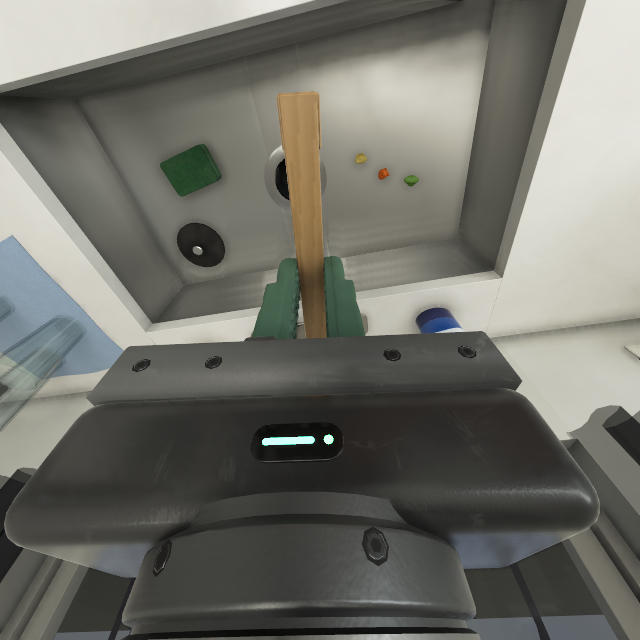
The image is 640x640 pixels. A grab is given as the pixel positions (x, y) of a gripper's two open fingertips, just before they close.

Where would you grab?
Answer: [[370, 174], [397, 173]]

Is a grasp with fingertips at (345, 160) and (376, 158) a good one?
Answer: Yes

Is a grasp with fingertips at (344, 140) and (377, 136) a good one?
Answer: No

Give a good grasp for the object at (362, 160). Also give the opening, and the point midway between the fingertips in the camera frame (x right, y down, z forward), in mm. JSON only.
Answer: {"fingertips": [[345, 160], [376, 156]], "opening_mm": 64, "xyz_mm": [82, -327, 523]}

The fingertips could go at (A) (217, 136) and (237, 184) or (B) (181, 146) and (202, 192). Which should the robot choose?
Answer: B

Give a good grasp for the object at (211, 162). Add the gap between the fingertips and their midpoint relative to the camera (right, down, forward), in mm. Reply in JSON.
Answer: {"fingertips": [[179, 146], [206, 191]], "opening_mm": 86, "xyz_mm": [-258, -306, 527]}

